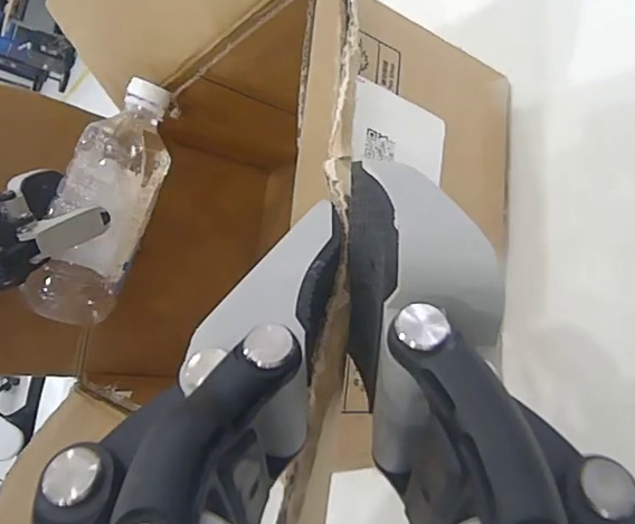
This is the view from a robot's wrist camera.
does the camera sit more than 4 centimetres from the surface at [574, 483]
Yep
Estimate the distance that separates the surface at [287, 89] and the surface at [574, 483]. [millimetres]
346
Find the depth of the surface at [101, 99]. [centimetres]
396.7
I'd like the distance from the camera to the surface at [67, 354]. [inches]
17.6
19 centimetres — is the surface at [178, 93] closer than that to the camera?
Nope
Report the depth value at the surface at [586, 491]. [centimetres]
7.0
